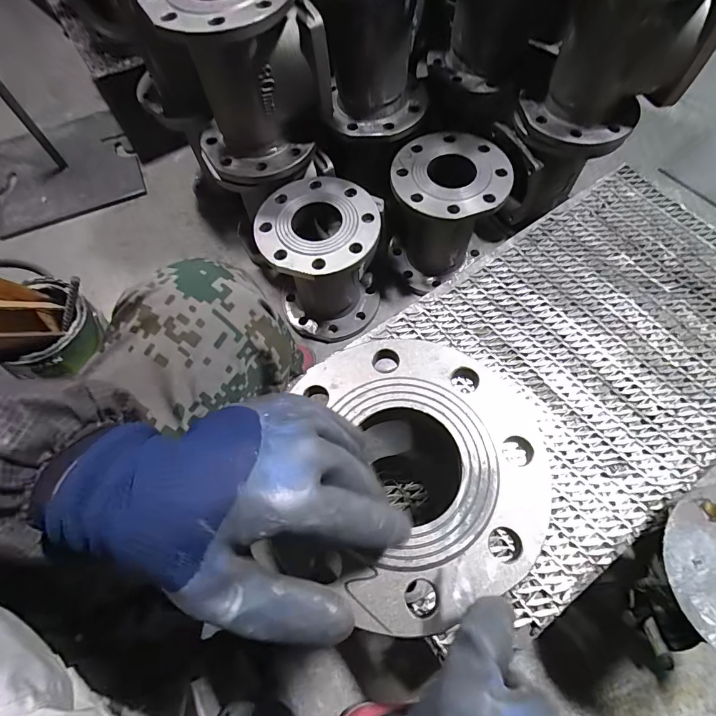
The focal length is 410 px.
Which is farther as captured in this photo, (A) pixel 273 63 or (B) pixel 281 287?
(B) pixel 281 287

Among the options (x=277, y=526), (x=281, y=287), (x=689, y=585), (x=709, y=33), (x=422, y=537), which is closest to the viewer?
(x=277, y=526)

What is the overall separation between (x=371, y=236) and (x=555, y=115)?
365mm

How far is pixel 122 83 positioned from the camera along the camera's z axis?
839 millimetres

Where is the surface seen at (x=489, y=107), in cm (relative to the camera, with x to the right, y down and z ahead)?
(22.8, -43.3, 70.7)

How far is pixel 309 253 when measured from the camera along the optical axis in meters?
0.624

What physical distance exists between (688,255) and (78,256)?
3.874 ft

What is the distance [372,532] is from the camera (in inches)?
7.95

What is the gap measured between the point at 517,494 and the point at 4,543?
0.461m

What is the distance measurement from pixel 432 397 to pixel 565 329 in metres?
0.358

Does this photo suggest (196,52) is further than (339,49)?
No

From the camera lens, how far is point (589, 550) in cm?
44.7

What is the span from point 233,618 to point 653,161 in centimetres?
113.7

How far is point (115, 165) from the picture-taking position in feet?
3.349

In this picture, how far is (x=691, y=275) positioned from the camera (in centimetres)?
58.1

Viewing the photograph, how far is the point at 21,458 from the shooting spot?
190 mm

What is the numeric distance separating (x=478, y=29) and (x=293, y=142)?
34.7 centimetres

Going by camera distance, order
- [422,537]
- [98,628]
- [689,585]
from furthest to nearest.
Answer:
[689,585] > [98,628] > [422,537]

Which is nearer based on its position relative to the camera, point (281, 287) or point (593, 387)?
point (593, 387)

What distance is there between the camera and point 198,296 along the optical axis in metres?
0.298

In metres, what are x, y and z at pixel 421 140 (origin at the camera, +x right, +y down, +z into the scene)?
(0.106, -0.366, 0.689)

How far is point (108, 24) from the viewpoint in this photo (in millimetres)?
738

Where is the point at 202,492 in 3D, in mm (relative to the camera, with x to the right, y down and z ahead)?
(-70, 61, 184)
